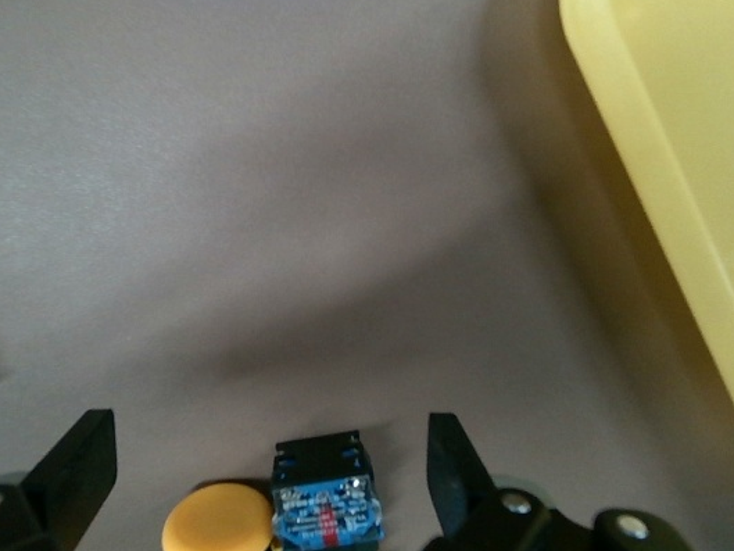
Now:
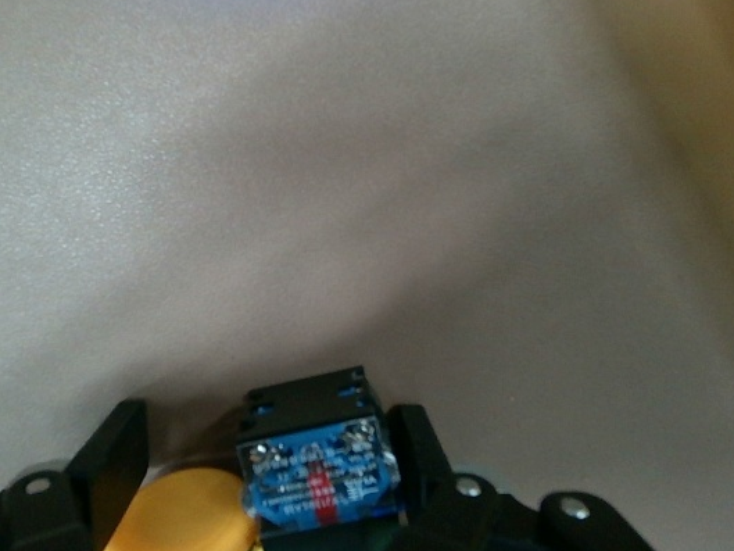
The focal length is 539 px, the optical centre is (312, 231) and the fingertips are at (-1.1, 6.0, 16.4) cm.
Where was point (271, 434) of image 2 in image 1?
[296, 483]
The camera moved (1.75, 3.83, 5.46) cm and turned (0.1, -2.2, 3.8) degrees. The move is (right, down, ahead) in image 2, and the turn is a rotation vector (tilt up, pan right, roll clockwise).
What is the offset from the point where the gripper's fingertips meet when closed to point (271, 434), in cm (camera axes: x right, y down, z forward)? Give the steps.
Match in image 1: (296, 483)
Lens distortion: small
Without the rotation = (296, 483) rotated by (-0.1, 2.2, -3.8) degrees = (333, 484)
Shift in x = 333 - 271 = 62 px
Pixels from centre = 333 - 312 = 21 px
Depth = (focal length · move right - pixels from centre · move ahead) / shift = (539 · 1.75 - 21 · 5.46) / 62 = (943.25 - 114.66) / 62 = 828.59 / 62 = 13.4 cm
Right of the camera = (x - centre x) · depth / focal length = (271 - 312) · 13.4 / 539 = -1.0 cm
Down from the camera = (y - centre y) · depth / focal length = (434 - 231) · 13.4 / 539 = 5.0 cm
From the fingertips = (right, down, depth) - fingertips = (-1.0, 5.0, 13.4) - (-1.1, 6.0, 16.4) = (0.1, -1.0, -3.0) cm
Would the fingertips close on that exact spot? maybe
